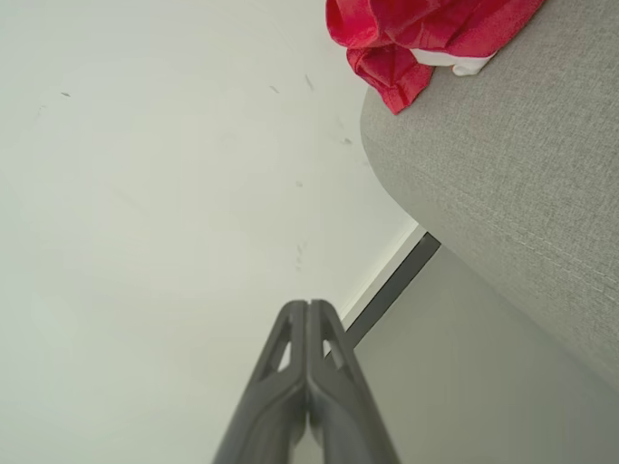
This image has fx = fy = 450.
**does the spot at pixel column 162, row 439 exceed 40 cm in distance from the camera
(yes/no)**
yes

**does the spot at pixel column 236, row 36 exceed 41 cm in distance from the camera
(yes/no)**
yes

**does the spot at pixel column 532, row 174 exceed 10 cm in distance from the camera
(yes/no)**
yes

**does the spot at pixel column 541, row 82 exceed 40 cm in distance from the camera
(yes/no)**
no

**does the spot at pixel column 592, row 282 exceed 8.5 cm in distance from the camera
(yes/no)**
yes

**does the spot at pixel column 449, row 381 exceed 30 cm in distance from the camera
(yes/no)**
yes

